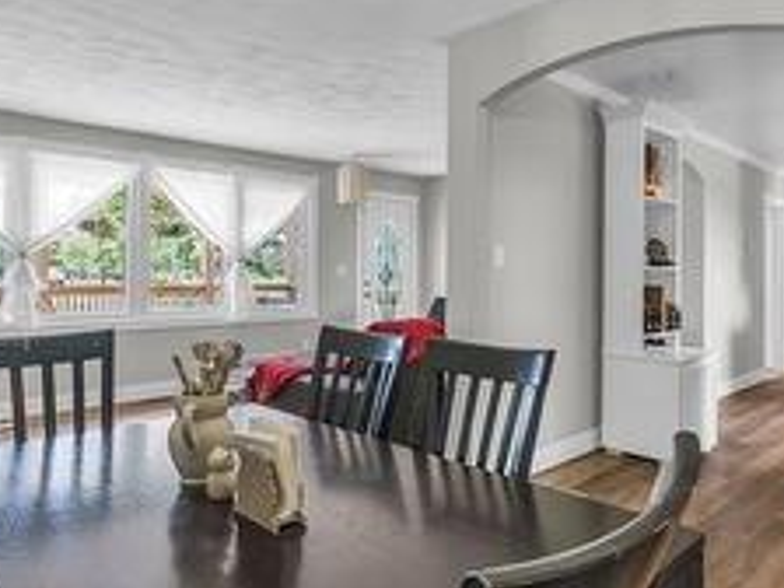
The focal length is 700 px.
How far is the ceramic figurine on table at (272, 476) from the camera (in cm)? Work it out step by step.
Edge pixels: (267, 421), (269, 532)
Physical size ~ 19.8 cm
Size in pixels = sqrt((269 - 267)**2 + (532 - 421)**2) = 111 px
Depth = focal length * physical size / size in pixels = 700 * 19.8 / 111 = 124.9 cm
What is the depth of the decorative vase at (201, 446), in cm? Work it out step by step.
Edge pixels: (202, 393), (211, 497)
Physical size ~ 21.4 cm
Size in pixels = sqrt((211 - 202)**2 + (497 - 393)**2) = 104 px
Depth = focal length * physical size / size in pixels = 700 * 21.4 / 104 = 144.0 cm
